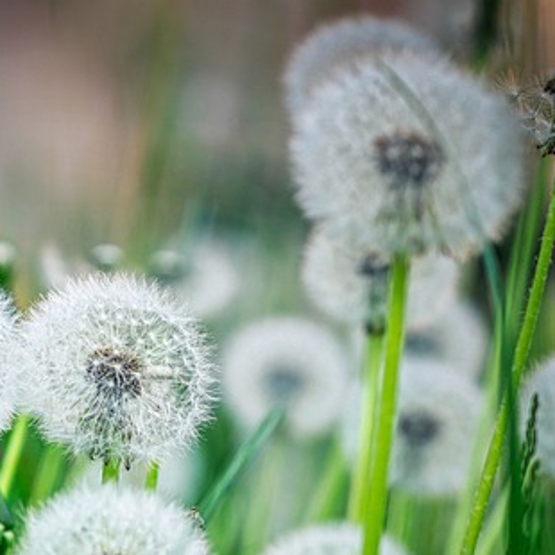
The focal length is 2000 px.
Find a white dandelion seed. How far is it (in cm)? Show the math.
Pixel: (409, 158)
Edge pixels: (294, 133), (523, 181)
Apparent span = √((523 − 294)² + (181 − 133)²) = 234 px
True span ≈ 5.1 cm
Depth = focal length × true span / apparent span = 2000 × 5.1 / 234 = 43.6 cm
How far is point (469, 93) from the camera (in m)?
0.43
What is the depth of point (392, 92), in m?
0.44
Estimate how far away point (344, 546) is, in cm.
51.4
